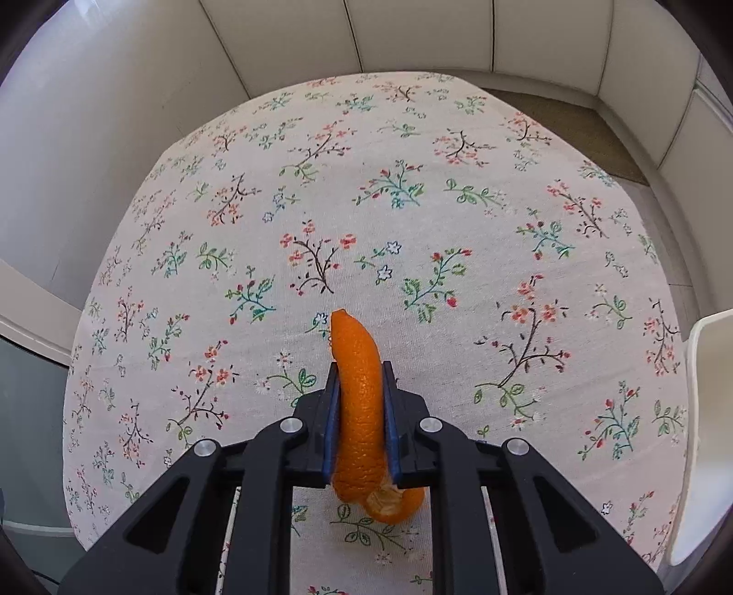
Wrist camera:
Question: At what distance from the camera does the surface at (212, 342) appear in cm? Format: JSON
Answer: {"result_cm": 17.1}

Question: What's the z-distance of the surface at (340, 437) from the camera in cm? Format: JSON
Answer: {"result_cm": 9.3}

Question: Report the depth value at the surface at (456, 261). In cm, please. Format: JSON
Answer: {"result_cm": 15.9}

